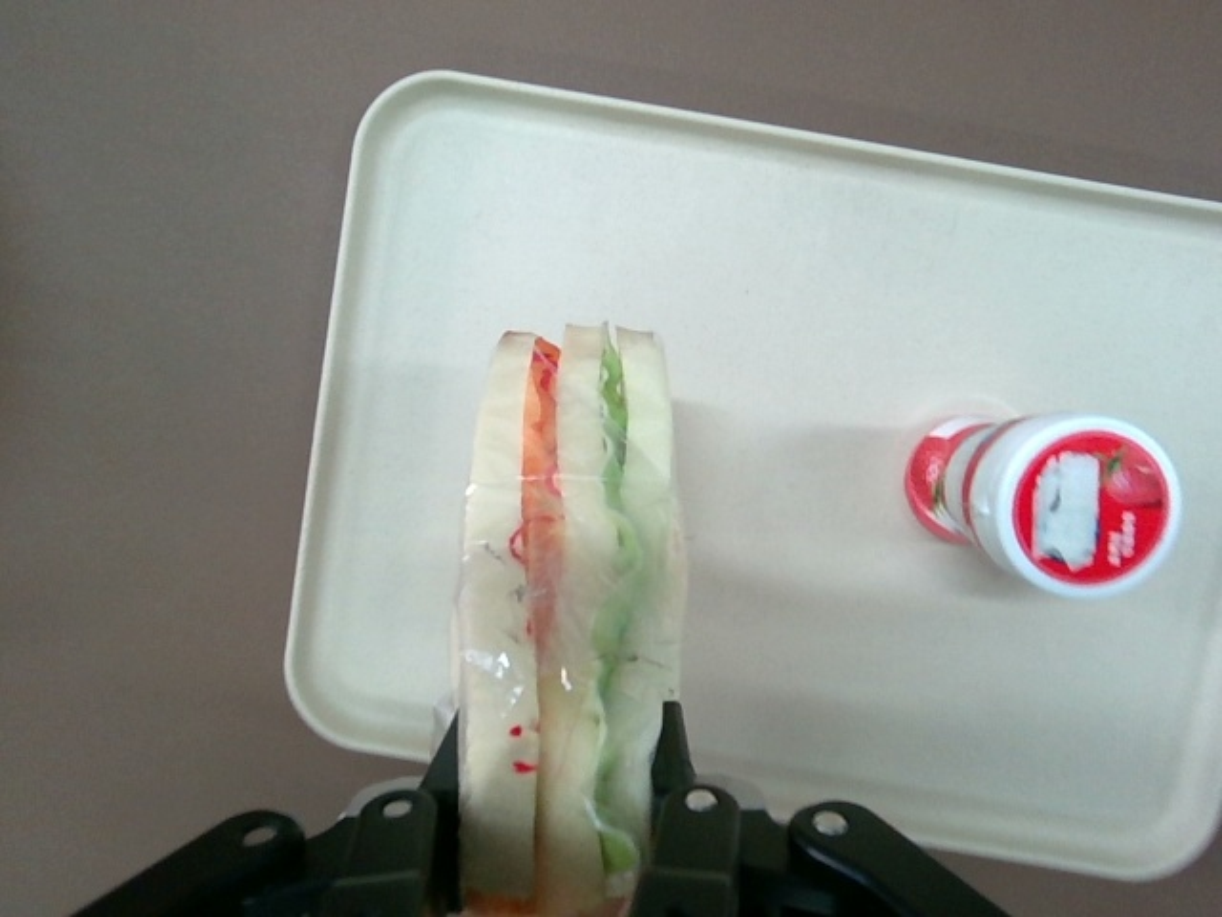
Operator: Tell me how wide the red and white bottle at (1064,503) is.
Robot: 0.050 m
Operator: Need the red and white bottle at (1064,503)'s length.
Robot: 0.084 m
